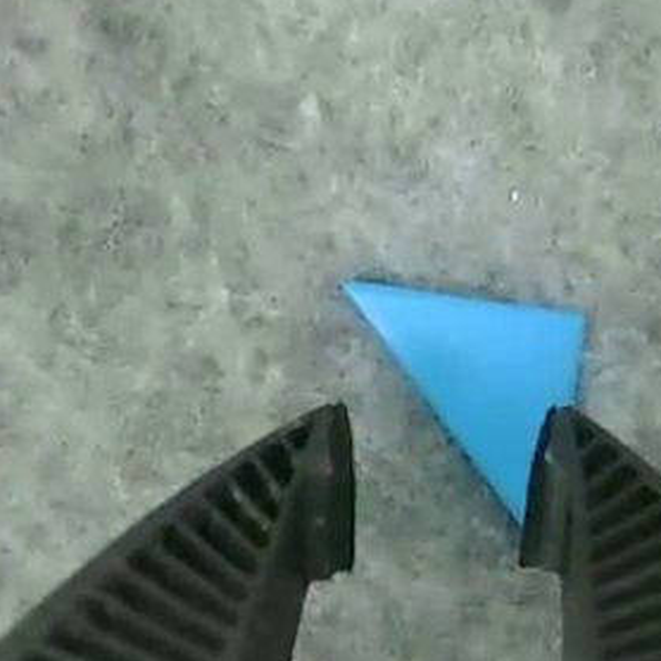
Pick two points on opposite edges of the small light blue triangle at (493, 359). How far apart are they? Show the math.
Real size ≈ 2.3 cm
Opposite edges: (431, 406), (561, 309)
Apparent size = sqrt((561 - 431)^2 + (406 - 309)^2) = 162 px
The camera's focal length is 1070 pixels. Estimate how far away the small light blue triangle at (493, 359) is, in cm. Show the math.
Distance = focal length * real size / apparent size = 1070 * 2.3 / 162 = 15.2 cm
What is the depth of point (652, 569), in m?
0.103
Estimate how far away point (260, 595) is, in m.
0.098
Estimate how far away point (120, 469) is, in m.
0.148
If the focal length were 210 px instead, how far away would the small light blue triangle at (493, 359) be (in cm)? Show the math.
Distance = focal length * real size / apparent size = 210 * 2.3 / 162 = 3.0 cm
